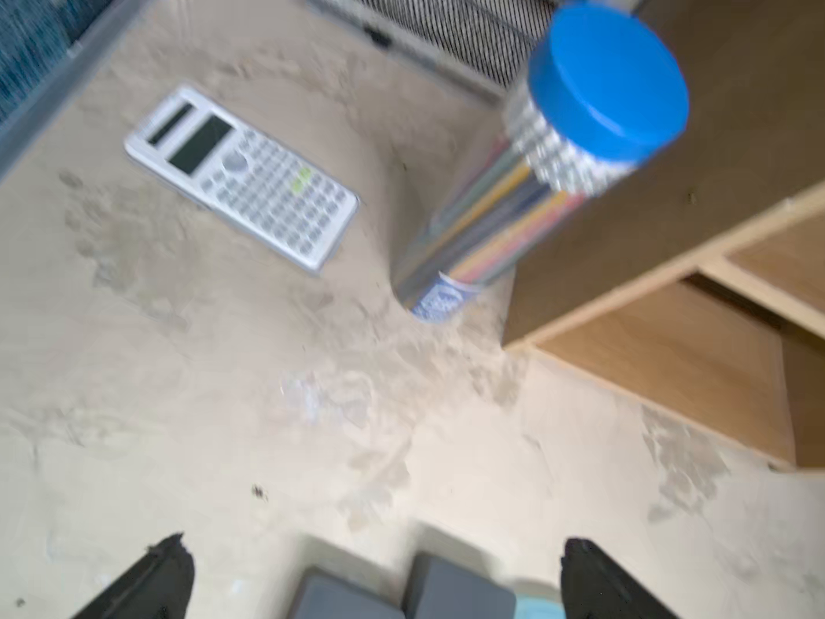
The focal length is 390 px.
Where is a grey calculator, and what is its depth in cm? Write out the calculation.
Position in the image: (214, 157)
Endpoints: (148, 116), (340, 236)
Span in the image = sqrt((340 - 148)**2 + (236 - 116)**2) = 226 px
Real span ~ 17.3 cm
Distance from the camera = focal length * real span / span in the image = 390 * 17.3 / 226 = 29.9 cm
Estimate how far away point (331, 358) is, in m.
0.30
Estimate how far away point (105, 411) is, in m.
0.25
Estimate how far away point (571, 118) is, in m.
0.15
